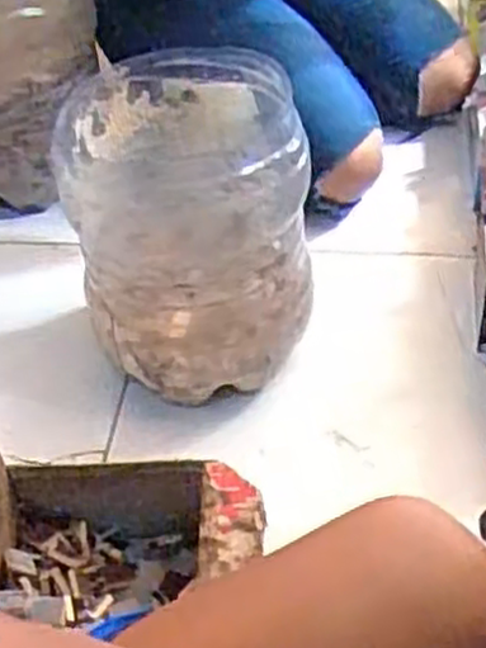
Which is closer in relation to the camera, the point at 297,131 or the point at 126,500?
the point at 126,500

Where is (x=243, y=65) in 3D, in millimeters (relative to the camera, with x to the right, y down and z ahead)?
(0, -253, 906)

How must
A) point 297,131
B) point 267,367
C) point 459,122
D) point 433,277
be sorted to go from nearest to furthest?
point 297,131 → point 267,367 → point 433,277 → point 459,122

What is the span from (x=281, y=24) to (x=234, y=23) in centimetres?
6.2

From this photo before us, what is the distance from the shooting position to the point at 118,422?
98.4 cm

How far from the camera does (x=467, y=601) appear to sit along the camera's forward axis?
450mm

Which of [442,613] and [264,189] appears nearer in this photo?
[442,613]

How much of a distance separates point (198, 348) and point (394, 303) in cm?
24.1

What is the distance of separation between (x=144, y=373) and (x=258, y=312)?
139 millimetres

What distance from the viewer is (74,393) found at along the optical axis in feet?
3.289

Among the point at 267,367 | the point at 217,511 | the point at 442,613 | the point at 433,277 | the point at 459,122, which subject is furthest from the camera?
the point at 459,122

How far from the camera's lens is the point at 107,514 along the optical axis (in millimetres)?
721

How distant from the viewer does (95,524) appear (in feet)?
2.376

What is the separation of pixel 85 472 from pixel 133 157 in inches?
15.91

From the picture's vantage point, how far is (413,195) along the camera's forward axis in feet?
4.088

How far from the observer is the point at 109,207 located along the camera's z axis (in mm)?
863

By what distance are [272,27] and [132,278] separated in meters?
0.441

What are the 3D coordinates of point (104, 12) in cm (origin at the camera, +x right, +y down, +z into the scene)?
(-18.1, -40.8, 120.9)

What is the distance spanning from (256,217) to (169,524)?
302 mm

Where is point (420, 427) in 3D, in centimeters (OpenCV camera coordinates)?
(18.5, 10.9, 96.3)

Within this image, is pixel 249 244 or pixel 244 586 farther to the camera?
pixel 249 244

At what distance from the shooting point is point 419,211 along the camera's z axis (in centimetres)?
125.2

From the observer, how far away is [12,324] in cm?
114.5
